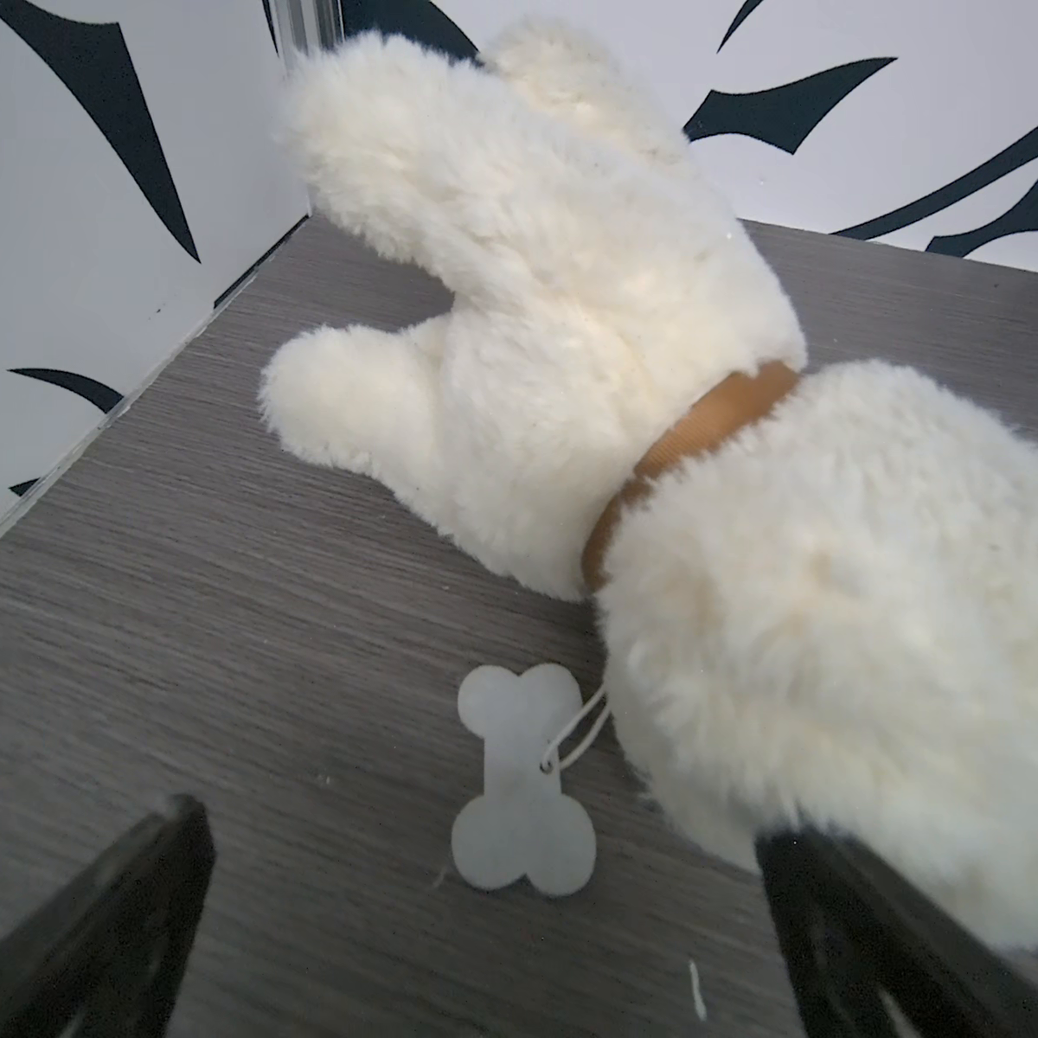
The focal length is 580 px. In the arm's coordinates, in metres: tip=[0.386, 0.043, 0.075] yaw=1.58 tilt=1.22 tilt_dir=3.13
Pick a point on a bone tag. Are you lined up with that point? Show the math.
Bone tag: pixel (524, 830)
Going straight down, the gripper lands at: (465, 903)
Offset right in the image ≈ 0.015 m
Offset up in the image ≈ 0.015 m
Image right, in the arm's axes = (cos(yaw), sin(yaw)) = (cos(1.58), sin(1.58)) = (-0.009, 1.000)
Image up, in the arm's axes = (-sin(yaw), cos(yaw)) = (-1.000, -0.009)
Move = offset right * image right + offset up * image up = 0.015 * (-0.009, 1.000) + 0.015 * (-1.000, -0.009) = (-0.015, 0.015) m
Target = tip + move = (0.386, 0.043) + (-0.015, 0.015) = (0.371, 0.058) m
Distance to move = sqrt((-0.015)^2 + 0.015^2) = 0.021 m
Lined up (within 0.02 m)? 0.021 >= 0.02, so no
